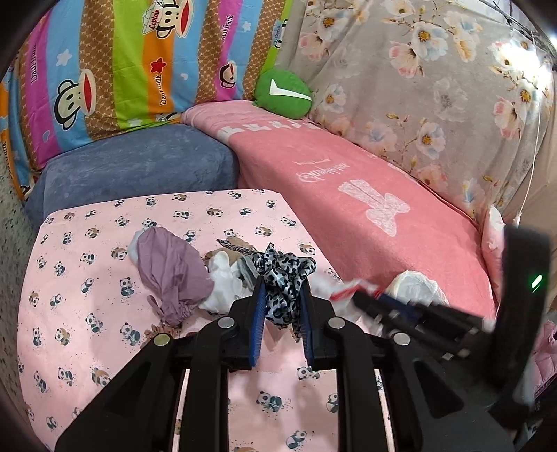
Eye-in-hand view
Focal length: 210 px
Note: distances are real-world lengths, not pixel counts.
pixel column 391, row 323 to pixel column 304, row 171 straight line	55.4 centimeters
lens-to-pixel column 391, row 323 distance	12.5 centimeters
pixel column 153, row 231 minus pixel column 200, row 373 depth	22.4 centimeters
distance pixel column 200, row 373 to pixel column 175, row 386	1.6 centimeters
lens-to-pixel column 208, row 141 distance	75.0 centimeters
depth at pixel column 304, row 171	62.7 centimeters
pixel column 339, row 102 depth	100.9 centimeters
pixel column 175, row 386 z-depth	5.2 centimeters
